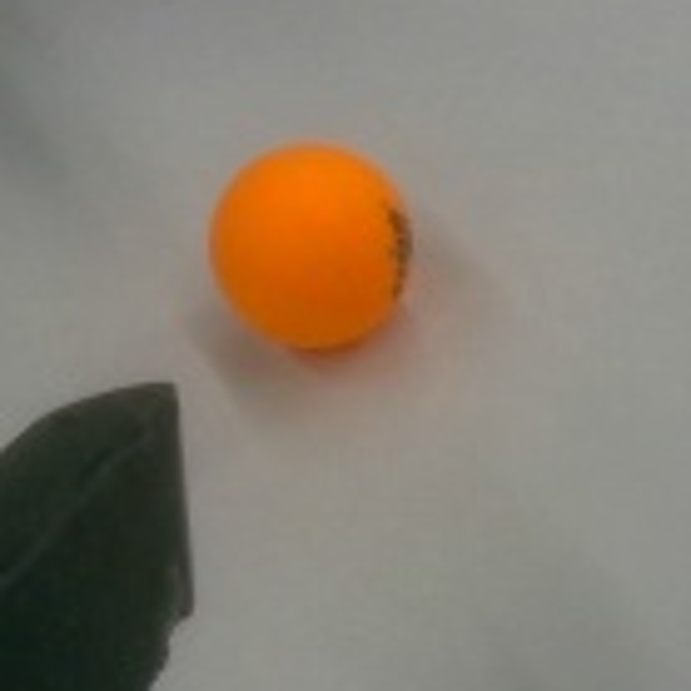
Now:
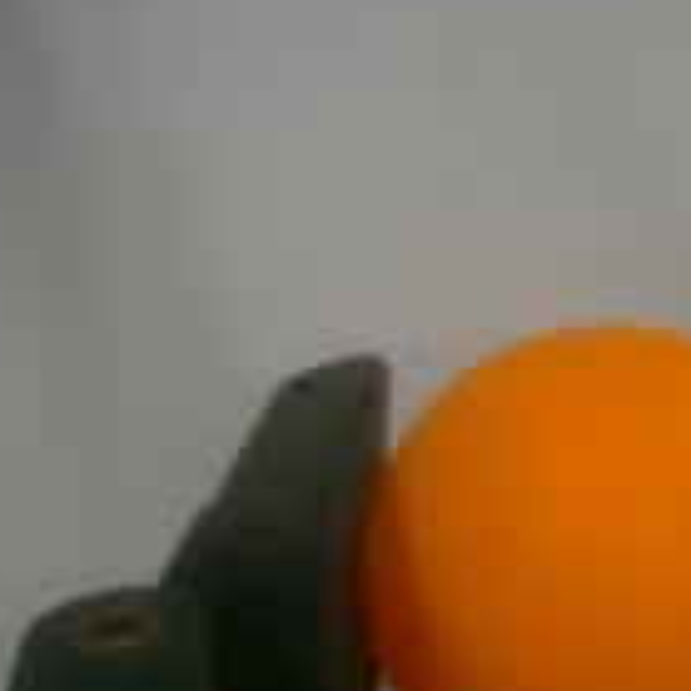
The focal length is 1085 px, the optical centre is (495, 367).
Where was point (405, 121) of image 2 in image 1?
[214, 114]
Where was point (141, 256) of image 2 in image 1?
[79, 196]
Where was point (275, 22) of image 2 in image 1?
[134, 82]
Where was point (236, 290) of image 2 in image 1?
[134, 201]
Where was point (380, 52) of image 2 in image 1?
[195, 86]
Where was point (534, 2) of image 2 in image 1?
[277, 50]
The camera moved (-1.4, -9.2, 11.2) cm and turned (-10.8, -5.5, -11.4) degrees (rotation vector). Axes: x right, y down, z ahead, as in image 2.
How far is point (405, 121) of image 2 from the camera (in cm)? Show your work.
Same point in image 1: (214, 114)
Lens distortion: small
Without the rotation = (214, 114) rotated by (10.8, 5.5, 11.4) degrees = (386, -150)
Shift in y = -150 − 121 = -271 px
Pixels from centre = -150 − 367 = -517 px
Depth = (focal length × move down − pixels from centre × move ahead) / shift = (1085 × (-9.2) − (-517) × 11.2) / (-271) = (-9982 − (-5790.4)) / (-271) = -4191.6 / (-271) = 15.5 cm
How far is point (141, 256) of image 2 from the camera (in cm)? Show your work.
Same point in image 1: (79, 196)
Lens distortion: small
Without the rotation = (79, 196) rotated by (10.8, 5.5, 11.4) degrees = (238, -85)
Shift in y = -85 − 256 = -341 px
Pixels from centre = -85 − 367 = -452 px
Depth = (focal length × move down − pixels from centre × move ahead) / shift = (1085 × (-9.2) − (-452) × 11.2) / (-341) = (-9982 − (-5062.4)) / (-341) = -4919.6 / (-341) = 14.4 cm
